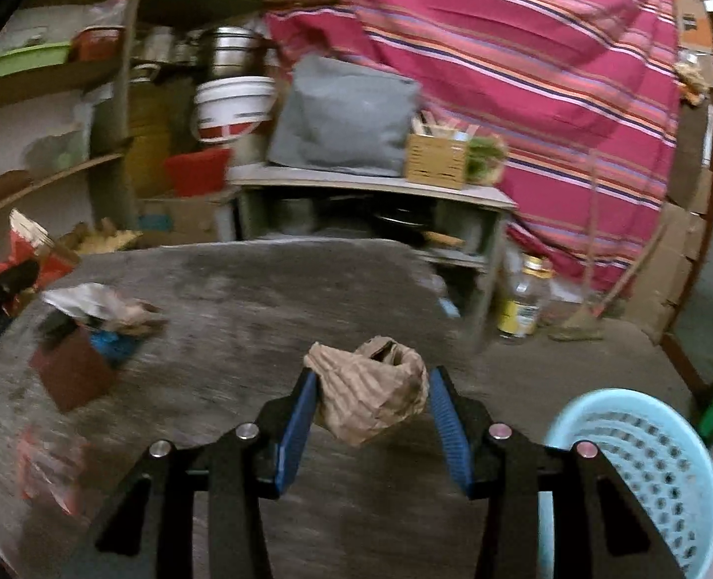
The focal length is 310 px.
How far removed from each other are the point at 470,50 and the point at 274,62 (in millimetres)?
746

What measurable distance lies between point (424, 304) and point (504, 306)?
0.818m

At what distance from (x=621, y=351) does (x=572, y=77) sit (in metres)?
1.189

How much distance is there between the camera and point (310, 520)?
0.146m

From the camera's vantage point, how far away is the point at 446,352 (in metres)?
0.279

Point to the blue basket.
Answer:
(668, 444)

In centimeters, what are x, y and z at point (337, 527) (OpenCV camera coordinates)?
(-1.3, 14.3, 14.3)

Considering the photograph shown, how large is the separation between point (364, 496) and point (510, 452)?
0.139 meters

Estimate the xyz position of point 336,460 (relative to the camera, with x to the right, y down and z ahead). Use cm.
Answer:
(-1.5, 11.7, 18.5)

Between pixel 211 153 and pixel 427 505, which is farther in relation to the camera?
pixel 211 153

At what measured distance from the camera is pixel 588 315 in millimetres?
1060

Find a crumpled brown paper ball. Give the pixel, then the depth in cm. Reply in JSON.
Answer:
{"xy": [371, 390], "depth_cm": 10.3}

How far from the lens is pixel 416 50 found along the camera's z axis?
32.08 inches

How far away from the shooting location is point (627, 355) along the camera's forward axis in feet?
3.075

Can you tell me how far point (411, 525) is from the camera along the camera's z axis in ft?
0.462

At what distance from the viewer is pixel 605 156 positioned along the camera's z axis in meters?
0.862

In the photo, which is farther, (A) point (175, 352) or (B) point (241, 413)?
(A) point (175, 352)

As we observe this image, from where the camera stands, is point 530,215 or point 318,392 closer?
point 318,392

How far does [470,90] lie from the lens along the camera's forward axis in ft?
2.804

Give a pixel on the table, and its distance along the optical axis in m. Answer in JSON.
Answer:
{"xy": [252, 286], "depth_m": 0.383}
